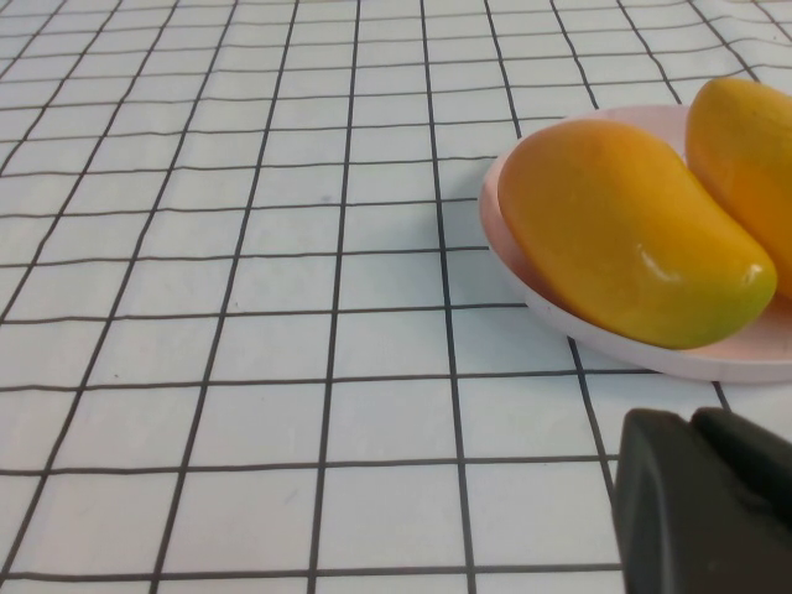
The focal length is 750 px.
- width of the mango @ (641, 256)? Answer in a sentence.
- Edge to edge, the mango @ (641, 256) spans 0.066 m.
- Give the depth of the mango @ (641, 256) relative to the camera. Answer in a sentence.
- The range from the camera to the mango @ (641, 256) is 0.255 m.
